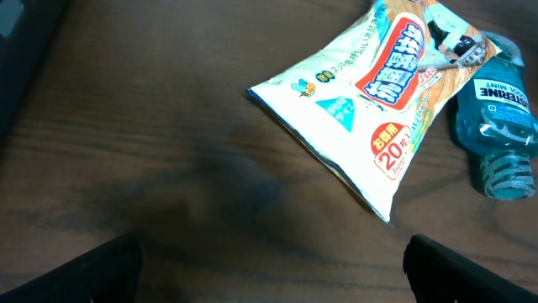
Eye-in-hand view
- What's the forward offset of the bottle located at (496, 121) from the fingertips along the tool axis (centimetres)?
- 14.3 centimetres.
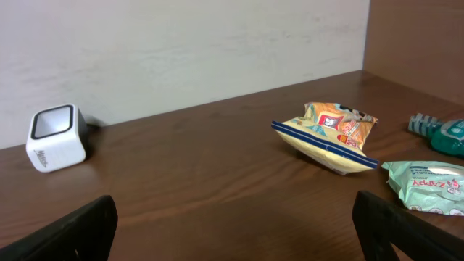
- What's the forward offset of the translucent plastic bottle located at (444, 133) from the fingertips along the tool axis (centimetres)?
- 23.9 centimetres.
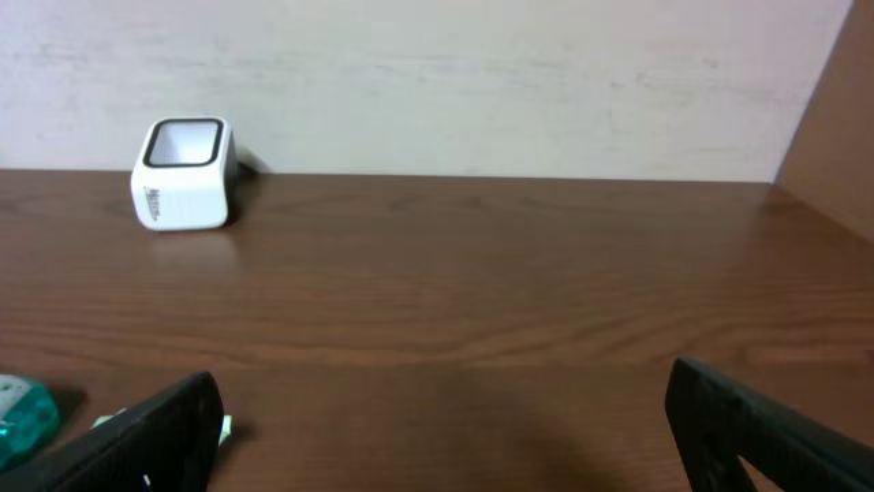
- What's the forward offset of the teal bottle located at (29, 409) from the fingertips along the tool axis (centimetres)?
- 10.9 centimetres.
